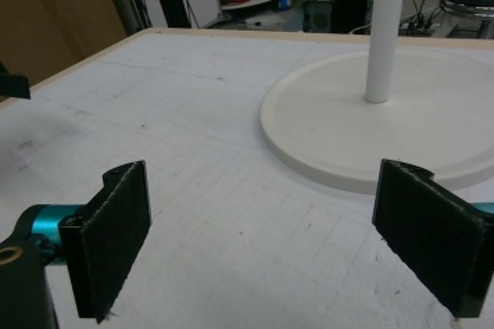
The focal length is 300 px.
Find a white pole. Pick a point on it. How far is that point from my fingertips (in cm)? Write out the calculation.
Where the fingertips would meet: pixel (254, 184), depth ≈ 11.2 cm
White pole: pixel (386, 14), depth ≈ 21.5 cm
Ahead = object depth − fingertip depth = 21.5 − 11.2 = 10.3 cm
Right of the fingertips ≈ 10.3 cm
Down from the fingertips ≈ -11.5 cm
Straight-line distance = √(ahead² + right² + down²) = √(10.3² + 10.3² + (-11.5)²) = 18.6 cm
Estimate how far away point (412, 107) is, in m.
0.24
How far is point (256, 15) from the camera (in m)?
2.66
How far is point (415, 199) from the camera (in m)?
0.08
